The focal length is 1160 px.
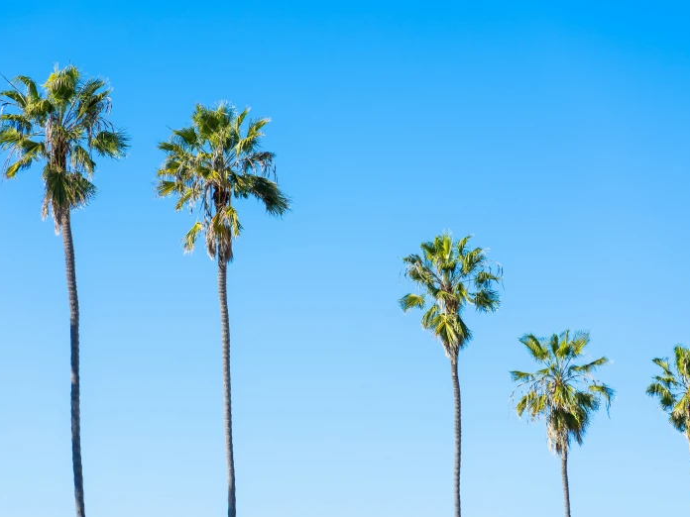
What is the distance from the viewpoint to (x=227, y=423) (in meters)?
41.0

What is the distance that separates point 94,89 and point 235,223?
686 centimetres

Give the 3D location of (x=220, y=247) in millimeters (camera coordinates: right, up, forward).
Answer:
(-4581, 420, 42669)

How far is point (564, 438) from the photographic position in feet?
183

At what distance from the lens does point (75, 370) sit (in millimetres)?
38275

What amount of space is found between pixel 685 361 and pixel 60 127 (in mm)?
40959

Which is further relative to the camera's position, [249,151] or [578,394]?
[578,394]

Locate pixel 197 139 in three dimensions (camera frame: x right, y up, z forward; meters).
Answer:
(-5.50, 4.46, 43.25)

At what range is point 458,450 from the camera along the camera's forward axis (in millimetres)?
49559

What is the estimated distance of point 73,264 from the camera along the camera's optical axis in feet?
130

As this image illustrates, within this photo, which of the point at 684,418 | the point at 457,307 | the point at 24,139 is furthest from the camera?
the point at 684,418

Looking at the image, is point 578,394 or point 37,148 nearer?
point 37,148

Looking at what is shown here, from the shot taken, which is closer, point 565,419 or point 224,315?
point 224,315

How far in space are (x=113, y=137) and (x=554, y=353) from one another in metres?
25.8

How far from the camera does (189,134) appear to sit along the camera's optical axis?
142 feet

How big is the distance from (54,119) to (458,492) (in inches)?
886

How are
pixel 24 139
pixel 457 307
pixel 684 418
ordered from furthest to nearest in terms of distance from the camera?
pixel 684 418 > pixel 457 307 > pixel 24 139

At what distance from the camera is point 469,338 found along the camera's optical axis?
165 ft

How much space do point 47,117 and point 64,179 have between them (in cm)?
235

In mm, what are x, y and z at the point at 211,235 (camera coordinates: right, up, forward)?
(-4884, 853, 42446)

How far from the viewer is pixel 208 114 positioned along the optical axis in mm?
43163

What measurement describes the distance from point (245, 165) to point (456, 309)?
12.8m

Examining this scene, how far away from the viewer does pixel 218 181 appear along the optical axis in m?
42.6
